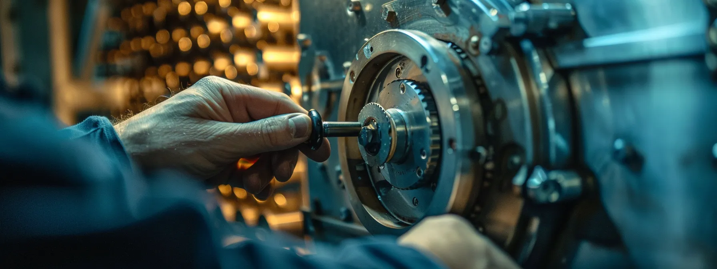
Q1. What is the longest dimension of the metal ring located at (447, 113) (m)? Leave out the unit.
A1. 0.174

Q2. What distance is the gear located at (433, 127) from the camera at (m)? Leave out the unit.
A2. 0.655

